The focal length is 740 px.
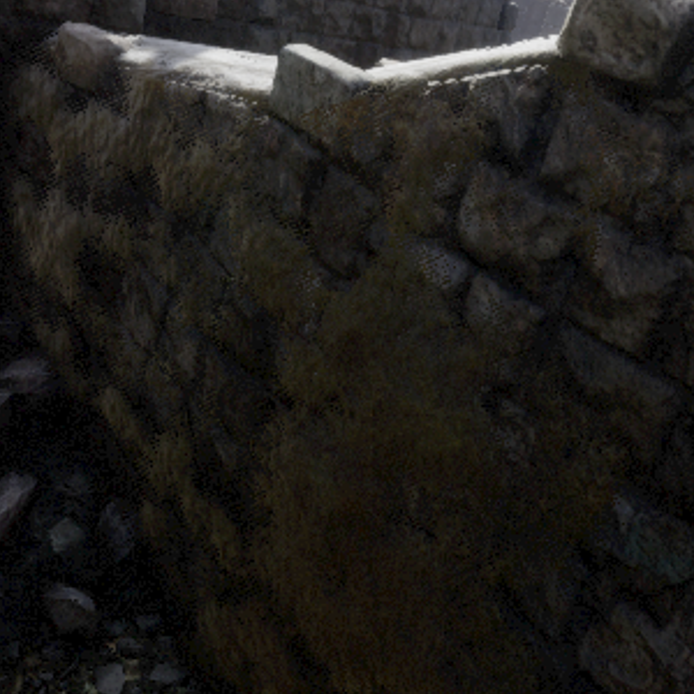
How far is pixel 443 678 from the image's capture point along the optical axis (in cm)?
357

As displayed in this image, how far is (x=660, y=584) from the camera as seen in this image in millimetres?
2737

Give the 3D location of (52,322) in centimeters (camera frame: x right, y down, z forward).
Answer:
(-212, -24, 585)

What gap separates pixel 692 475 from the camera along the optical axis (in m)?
2.54

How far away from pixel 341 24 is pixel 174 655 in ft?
19.8

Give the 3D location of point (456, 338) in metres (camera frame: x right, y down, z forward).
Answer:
(0.48, -0.05, 3.14)

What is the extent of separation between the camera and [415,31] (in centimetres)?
856

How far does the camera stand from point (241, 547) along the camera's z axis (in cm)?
440

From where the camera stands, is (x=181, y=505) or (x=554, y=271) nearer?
(x=554, y=271)

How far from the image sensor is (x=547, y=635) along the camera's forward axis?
124 inches

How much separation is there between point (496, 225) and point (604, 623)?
156 centimetres

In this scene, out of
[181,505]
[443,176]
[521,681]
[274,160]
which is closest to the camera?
[443,176]

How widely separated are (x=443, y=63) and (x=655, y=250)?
1.30 m

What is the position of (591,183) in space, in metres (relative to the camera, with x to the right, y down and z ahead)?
(0.89, -0.59, 2.53)

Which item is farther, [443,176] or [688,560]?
[443,176]

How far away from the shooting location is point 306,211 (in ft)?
12.0

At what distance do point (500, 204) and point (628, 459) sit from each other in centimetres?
105

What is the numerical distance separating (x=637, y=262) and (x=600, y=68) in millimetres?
695

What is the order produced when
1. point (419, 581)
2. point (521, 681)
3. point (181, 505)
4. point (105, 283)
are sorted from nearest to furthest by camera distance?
point (521, 681) → point (419, 581) → point (181, 505) → point (105, 283)

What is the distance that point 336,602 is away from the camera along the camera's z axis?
3.96m

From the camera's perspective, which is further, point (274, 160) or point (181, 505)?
point (181, 505)

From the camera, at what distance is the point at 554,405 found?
112 inches

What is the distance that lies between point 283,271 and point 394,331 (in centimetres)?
77
